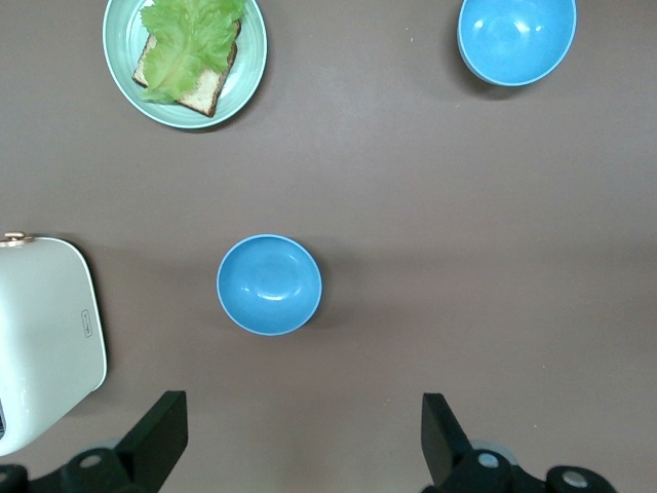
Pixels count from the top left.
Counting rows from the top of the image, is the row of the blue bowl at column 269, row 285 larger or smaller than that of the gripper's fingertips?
smaller
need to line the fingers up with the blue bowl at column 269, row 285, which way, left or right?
left
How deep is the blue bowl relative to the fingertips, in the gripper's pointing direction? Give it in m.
0.396
